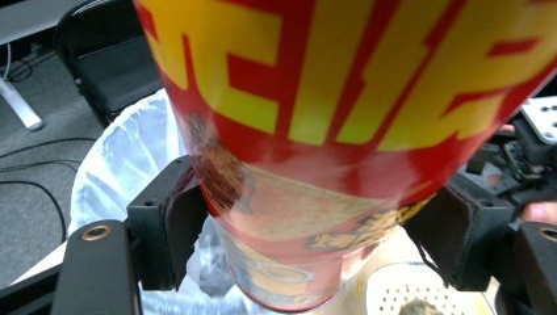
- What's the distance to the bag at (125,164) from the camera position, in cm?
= 27.1
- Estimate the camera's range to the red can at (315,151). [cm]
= 4.4
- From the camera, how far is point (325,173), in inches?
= 1.9
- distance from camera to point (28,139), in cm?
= 143.4
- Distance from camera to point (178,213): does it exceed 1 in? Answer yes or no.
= yes
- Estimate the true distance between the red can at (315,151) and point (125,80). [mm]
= 1190
